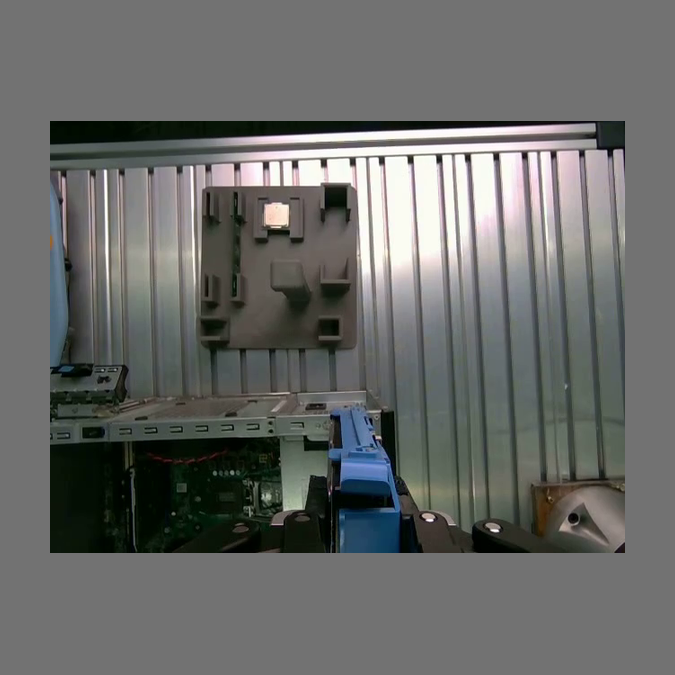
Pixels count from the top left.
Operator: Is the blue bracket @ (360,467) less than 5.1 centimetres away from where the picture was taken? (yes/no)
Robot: no
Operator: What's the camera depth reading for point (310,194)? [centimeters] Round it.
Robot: 47
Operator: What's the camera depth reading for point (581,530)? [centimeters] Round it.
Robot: 42
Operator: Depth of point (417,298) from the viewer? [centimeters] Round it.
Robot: 48
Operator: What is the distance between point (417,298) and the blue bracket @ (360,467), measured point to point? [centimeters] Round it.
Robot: 38
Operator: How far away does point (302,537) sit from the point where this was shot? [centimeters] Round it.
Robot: 10
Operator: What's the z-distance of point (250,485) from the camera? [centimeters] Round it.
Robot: 45
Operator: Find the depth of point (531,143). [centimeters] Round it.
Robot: 49
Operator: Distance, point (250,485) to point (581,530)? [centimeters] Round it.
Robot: 41
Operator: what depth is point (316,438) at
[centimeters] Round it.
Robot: 30
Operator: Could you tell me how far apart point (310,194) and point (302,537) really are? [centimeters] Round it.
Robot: 45
